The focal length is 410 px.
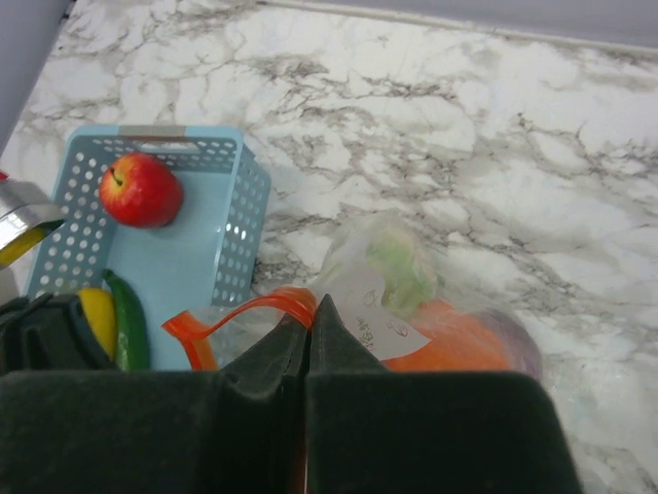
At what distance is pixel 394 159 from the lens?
40.5cm

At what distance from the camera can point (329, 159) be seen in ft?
1.394

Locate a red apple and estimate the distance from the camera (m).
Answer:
(140, 189), 0.401 m

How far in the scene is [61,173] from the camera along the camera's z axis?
411 mm

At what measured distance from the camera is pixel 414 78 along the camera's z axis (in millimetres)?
418

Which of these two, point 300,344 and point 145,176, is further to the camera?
point 145,176

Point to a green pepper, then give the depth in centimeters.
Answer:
(130, 320), 42.3 centimeters

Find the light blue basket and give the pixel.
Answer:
[211,258]

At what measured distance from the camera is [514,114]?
1.251 ft

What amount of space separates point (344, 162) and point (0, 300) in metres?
0.307

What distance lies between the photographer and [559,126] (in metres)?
0.368

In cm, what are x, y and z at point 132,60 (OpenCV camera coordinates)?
(-26.9, -25.4, 53.7)

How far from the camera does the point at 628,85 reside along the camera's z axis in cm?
35.9

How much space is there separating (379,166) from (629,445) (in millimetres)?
312

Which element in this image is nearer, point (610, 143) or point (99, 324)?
point (610, 143)

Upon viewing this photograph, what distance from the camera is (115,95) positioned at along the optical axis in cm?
53.2

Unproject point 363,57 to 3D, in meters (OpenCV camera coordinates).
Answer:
(0.035, -0.210, 0.440)

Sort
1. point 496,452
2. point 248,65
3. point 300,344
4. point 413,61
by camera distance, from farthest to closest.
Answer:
point 248,65
point 413,61
point 300,344
point 496,452

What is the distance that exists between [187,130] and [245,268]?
0.141 metres

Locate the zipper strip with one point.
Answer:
[280,301]

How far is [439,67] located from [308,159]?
0.164 m
